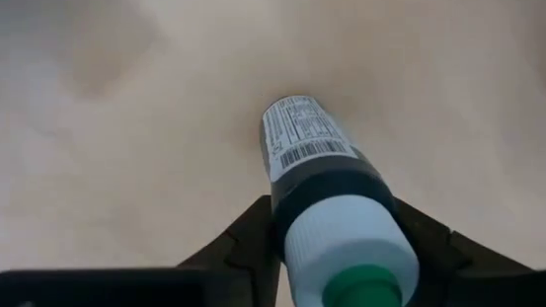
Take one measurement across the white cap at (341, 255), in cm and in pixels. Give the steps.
Actual span: about 2.6 cm
Edges: (287, 267), (408, 242)
Apparent span = sqrt((408 - 287)^2 + (267 - 242)^2) = 124 px
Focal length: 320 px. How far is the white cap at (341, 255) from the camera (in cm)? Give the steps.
Depth = focal length * actual span / apparent span = 320 * 2.6 / 124 = 6.7 cm
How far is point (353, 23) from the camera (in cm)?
14.9
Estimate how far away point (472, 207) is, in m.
0.187
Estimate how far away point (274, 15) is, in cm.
14.4
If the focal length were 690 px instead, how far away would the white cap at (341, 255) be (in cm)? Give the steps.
Depth = focal length * actual span / apparent span = 690 * 2.6 / 124 = 14.5 cm
